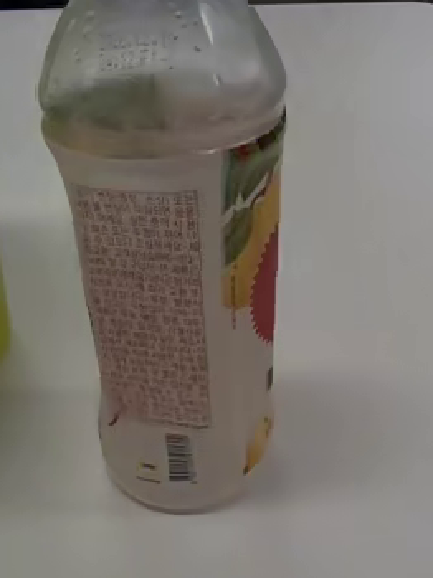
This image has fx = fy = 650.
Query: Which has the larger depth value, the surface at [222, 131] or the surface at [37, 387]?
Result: surface at [37, 387]
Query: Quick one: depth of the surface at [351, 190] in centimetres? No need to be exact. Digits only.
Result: 45
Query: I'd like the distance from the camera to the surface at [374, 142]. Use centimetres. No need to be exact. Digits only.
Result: 51
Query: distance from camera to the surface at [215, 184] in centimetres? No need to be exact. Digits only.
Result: 17
